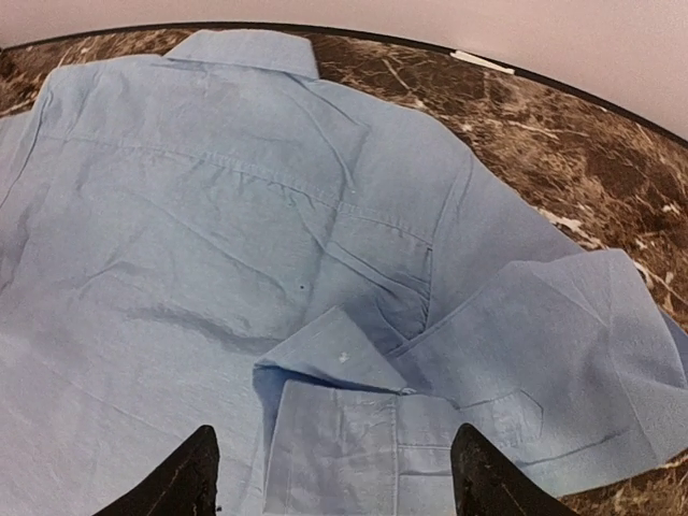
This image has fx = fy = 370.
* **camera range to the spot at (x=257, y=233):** 24.1 cm
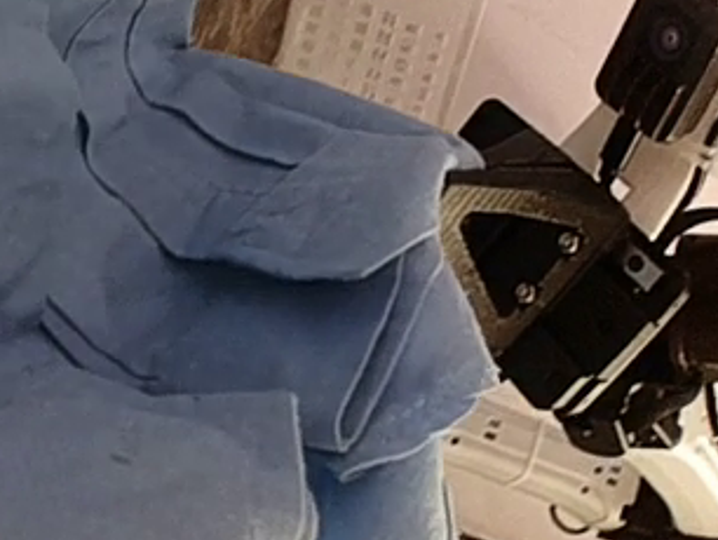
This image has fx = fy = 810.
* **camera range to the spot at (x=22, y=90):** 17.2 cm
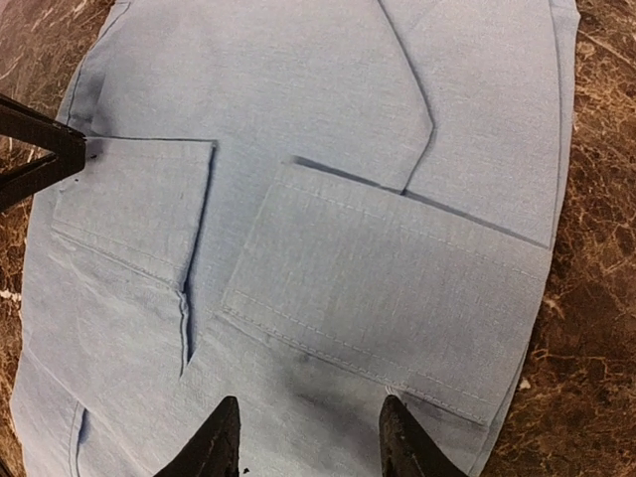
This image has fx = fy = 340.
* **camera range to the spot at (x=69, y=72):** 18.8 cm
